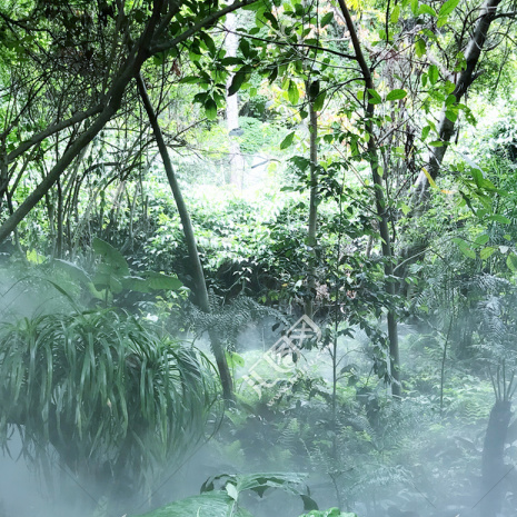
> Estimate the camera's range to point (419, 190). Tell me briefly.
The depth is 354 cm.
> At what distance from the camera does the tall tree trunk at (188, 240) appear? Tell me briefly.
Its depth is about 364 cm.
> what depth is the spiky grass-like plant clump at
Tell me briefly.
Looks like 342 cm.
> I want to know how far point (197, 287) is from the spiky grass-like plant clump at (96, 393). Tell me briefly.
They're about 69 cm apart.
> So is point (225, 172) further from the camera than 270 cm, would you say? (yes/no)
Yes
